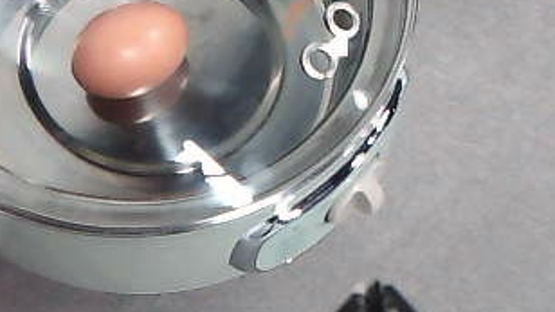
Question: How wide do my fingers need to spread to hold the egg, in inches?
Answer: approximately 2.4 inches

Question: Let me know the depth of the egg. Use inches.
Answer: approximately 15.2 inches

